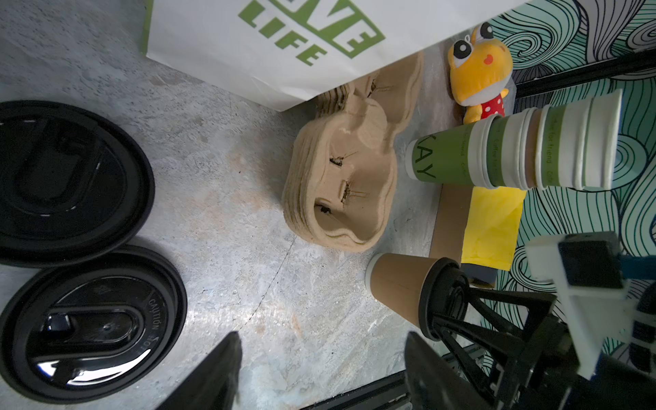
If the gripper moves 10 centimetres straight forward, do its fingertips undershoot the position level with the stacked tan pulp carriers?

Yes

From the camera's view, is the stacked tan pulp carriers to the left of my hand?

No

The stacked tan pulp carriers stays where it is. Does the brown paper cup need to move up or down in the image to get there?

Up

